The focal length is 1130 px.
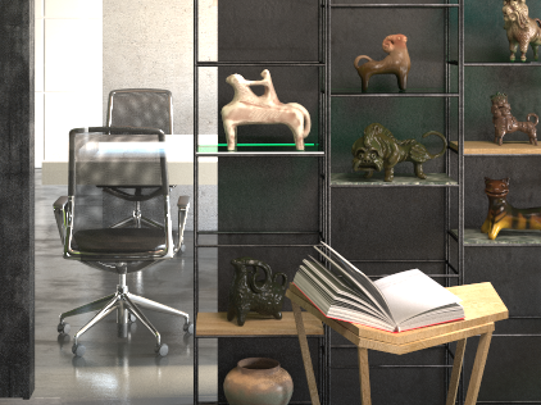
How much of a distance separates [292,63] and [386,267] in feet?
2.92

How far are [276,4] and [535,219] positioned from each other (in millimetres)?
1288

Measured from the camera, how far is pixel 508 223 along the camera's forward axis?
4.39 m

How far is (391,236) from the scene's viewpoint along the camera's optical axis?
4.59 meters

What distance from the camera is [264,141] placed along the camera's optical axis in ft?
14.8

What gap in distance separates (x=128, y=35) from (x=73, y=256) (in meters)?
0.92

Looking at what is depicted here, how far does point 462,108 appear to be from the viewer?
4.24 metres

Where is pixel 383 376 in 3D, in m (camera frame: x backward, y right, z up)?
(-4.67, 0.45, -0.68)

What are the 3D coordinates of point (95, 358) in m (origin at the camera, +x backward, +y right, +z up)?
(-4.69, -0.70, -0.61)

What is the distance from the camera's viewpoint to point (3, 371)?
4681mm

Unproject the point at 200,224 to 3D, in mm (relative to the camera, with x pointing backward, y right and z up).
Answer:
(-4616, -281, -86)

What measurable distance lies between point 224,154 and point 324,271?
0.59 meters

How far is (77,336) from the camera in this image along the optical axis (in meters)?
4.67

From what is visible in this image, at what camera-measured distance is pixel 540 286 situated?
183 inches

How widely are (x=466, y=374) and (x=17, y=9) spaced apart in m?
2.30

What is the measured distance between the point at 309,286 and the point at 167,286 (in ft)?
2.98

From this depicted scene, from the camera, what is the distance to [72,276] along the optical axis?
15.2ft

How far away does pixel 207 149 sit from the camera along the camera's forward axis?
4.34 meters
